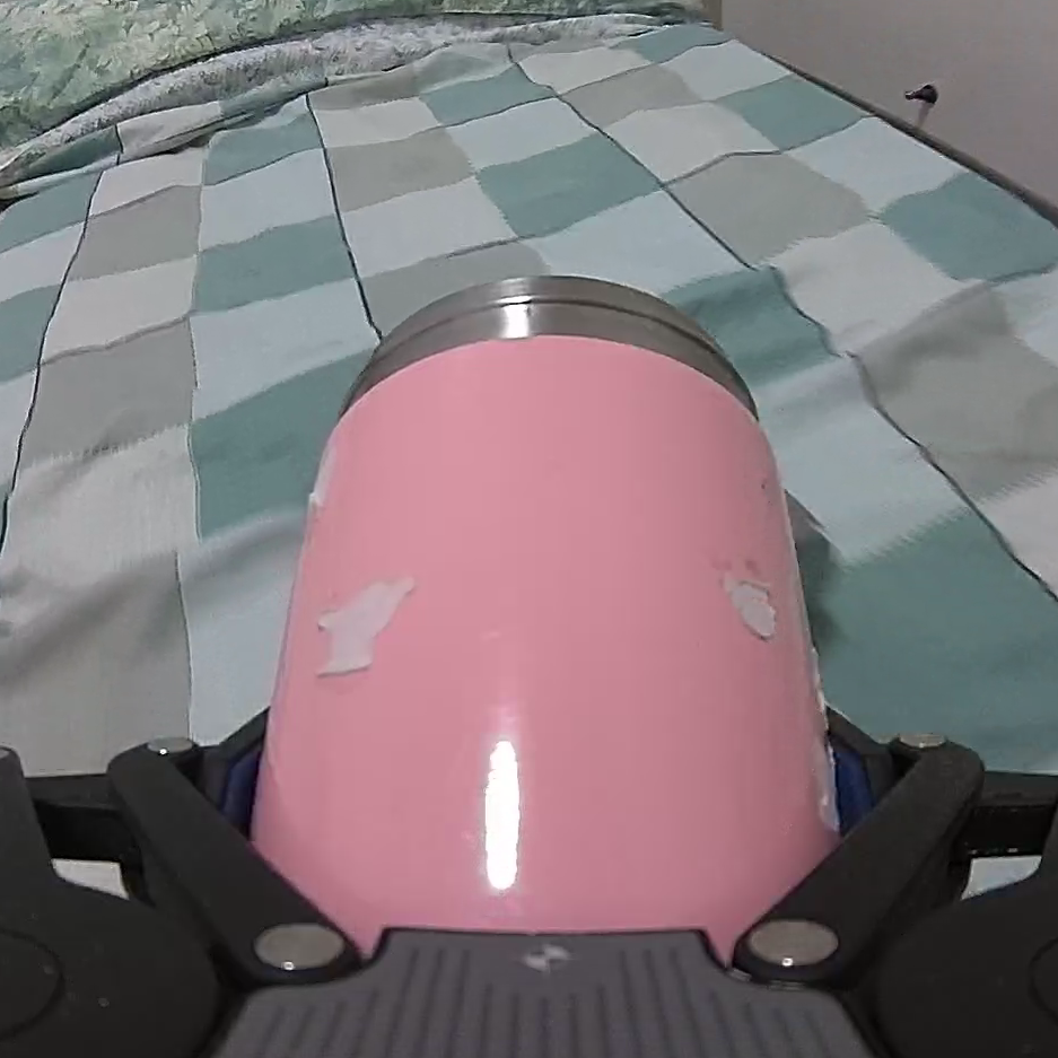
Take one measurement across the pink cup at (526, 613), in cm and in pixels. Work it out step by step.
True size ≈ 6.9 cm
Edge pixels: (289, 608), (807, 620)
Size in the image = √((807 - 289)² + (620 - 608)²) = 518 px
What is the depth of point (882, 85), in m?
1.685
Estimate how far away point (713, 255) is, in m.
0.455
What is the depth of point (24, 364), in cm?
43.7
